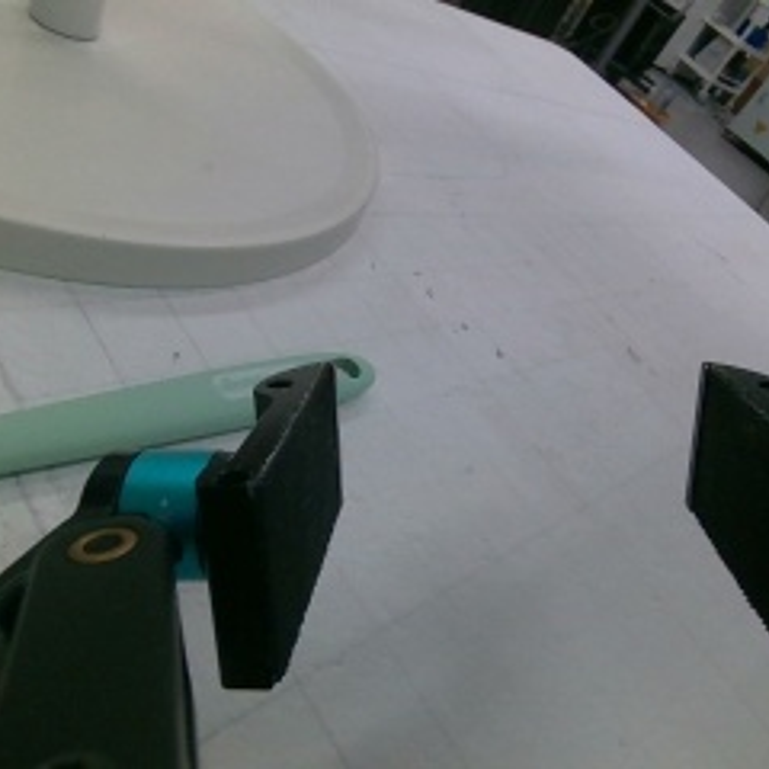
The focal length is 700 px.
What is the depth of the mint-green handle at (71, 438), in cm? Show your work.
Actual size ≈ 1.1 cm
Endpoints: (65, 403), (76, 460)
Size in pixels = √((76 − 65)² + (460 − 403)²) = 58 px
Distance = focal length × actual size ÷ size in pixels = 700 × 1.1 ÷ 58 = 13.3 cm
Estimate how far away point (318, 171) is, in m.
0.228
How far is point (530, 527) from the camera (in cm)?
17.7
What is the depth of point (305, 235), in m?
0.197
